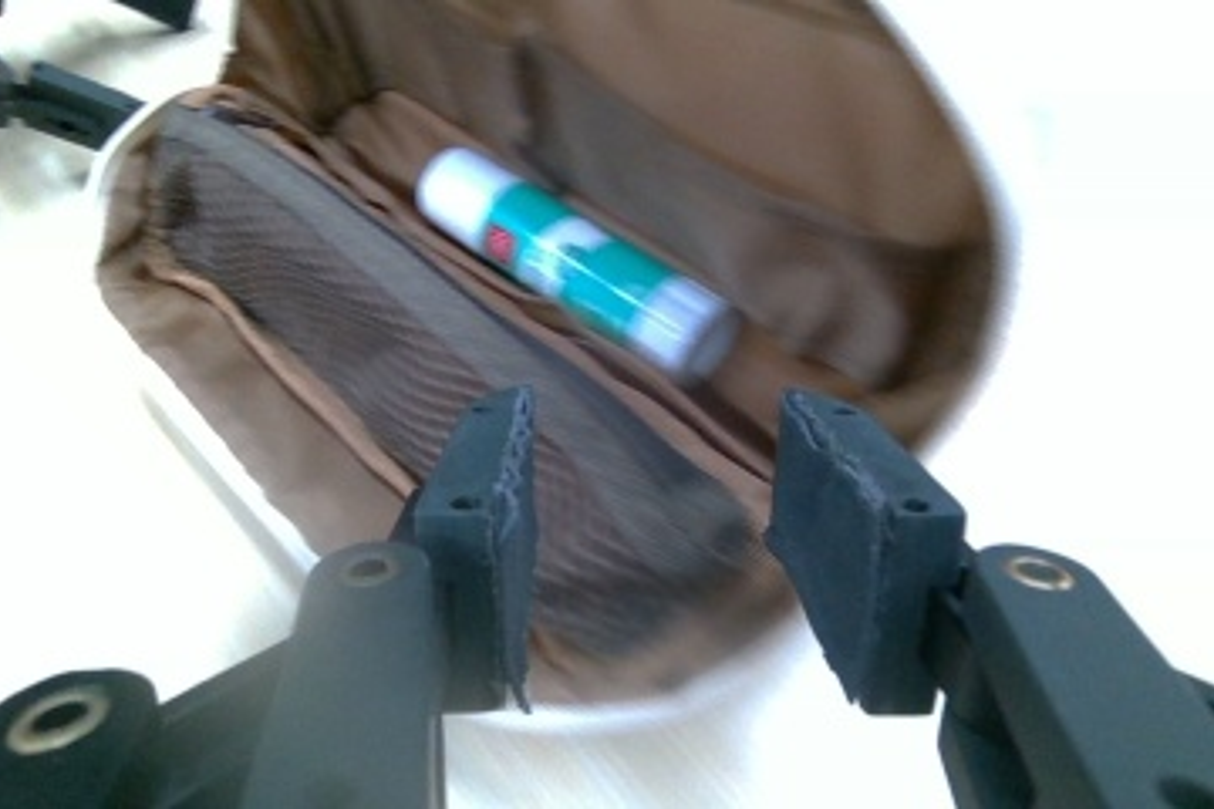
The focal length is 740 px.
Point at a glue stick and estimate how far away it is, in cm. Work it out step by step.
Pixel: (581, 261)
Opposite edges: (551, 298), (598, 224)
Size in pixels = sqrt((598 - 551)**2 + (298 - 224)**2) = 88 px
Actual size ~ 2.3 cm
Distance = focal length * actual size / size in pixels = 740 * 2.3 / 88 = 19.3 cm
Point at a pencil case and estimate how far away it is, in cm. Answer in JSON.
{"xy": [268, 389], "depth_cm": 19.0}
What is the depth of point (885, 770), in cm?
15.0
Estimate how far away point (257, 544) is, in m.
0.189
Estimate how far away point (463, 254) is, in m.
0.215
